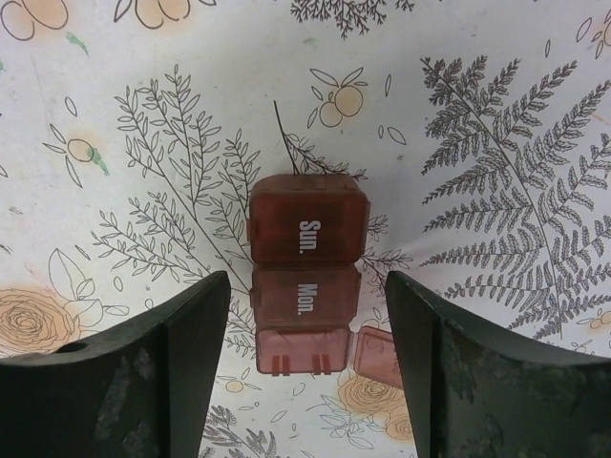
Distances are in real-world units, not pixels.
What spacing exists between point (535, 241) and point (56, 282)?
20.5 cm

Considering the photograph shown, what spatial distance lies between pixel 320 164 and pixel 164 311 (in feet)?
0.241

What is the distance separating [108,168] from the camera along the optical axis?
0.132 meters

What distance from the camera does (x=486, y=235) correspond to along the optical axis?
0.159m

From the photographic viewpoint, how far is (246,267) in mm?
157

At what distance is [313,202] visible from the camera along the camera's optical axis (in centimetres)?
11.9

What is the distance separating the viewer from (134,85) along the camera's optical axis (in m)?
0.120

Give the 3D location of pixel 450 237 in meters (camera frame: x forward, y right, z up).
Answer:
(0.158, 0.060, -0.002)

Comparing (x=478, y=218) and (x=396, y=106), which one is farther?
(x=478, y=218)

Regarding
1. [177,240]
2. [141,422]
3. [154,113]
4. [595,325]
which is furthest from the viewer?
[595,325]

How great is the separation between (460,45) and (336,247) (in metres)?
0.078

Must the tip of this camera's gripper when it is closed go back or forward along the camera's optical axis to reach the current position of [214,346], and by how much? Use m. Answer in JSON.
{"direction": "back", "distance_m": 0.021}

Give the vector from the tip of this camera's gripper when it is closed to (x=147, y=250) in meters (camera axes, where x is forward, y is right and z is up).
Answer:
(0.000, -0.063, 0.012)

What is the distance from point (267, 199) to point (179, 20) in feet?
0.197

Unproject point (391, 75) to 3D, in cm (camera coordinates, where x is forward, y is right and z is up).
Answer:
(12.5, 2.8, 5.3)

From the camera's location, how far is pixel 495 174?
0.478 feet

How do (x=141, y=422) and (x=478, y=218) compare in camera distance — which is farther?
(x=478, y=218)

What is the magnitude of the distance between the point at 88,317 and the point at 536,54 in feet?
0.667

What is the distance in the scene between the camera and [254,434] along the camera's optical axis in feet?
0.702

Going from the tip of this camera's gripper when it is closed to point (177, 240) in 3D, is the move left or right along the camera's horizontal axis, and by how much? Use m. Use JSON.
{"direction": "left", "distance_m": 0.051}

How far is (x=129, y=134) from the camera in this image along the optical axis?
127 mm

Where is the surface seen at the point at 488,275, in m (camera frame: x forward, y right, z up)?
(0.171, 0.082, -0.019)

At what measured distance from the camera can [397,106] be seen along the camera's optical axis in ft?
0.426

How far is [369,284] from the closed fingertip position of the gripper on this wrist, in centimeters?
3.4

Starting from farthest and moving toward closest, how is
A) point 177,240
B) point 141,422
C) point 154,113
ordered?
1. point 177,240
2. point 154,113
3. point 141,422

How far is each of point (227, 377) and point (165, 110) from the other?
0.131m

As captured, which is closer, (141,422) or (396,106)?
(141,422)
